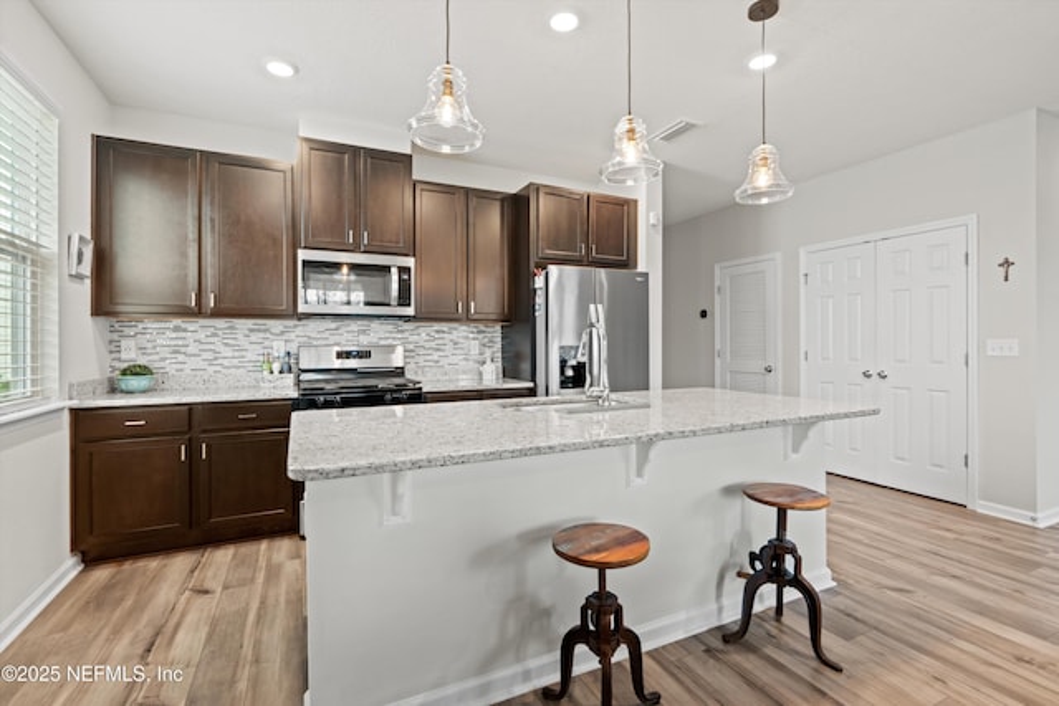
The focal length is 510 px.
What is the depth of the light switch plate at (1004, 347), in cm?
341.7
